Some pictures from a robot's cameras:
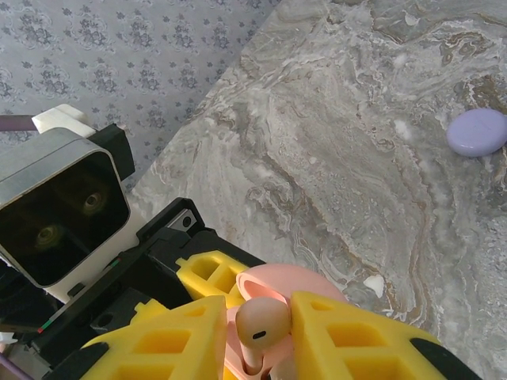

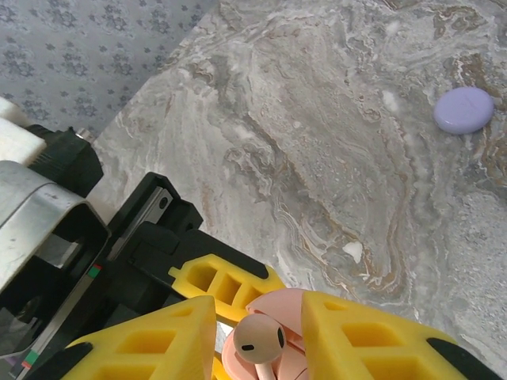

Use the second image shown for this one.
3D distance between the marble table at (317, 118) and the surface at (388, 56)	4.5 inches.
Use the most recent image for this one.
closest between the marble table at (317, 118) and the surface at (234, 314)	The surface at (234, 314).
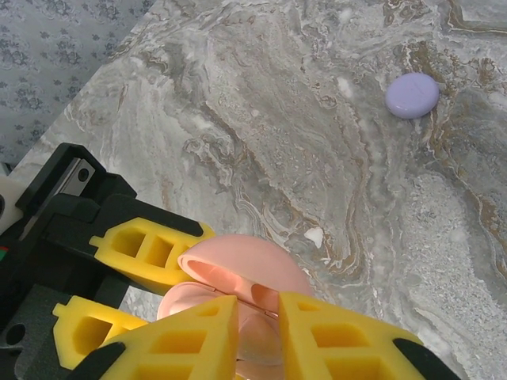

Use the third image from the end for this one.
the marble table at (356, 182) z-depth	14.2 inches.
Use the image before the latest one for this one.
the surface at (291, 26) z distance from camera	18.9 inches.
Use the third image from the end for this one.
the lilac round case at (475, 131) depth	11.3 inches.
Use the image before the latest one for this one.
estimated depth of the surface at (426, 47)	14.2 inches.
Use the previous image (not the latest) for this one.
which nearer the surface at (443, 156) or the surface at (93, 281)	The surface at (93, 281).
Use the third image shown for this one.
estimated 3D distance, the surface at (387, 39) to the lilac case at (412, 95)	3.9 inches.
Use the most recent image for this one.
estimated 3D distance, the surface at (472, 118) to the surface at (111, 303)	13.4 inches.
